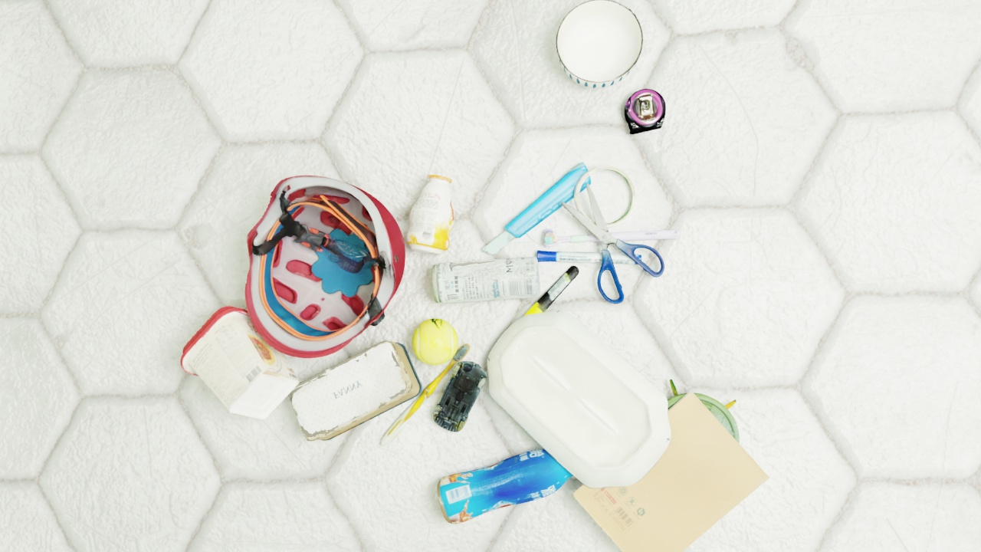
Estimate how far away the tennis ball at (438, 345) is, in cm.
97.8
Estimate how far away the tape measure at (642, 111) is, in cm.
97.8
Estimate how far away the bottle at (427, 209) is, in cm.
98.8
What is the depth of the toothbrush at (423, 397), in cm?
100.0
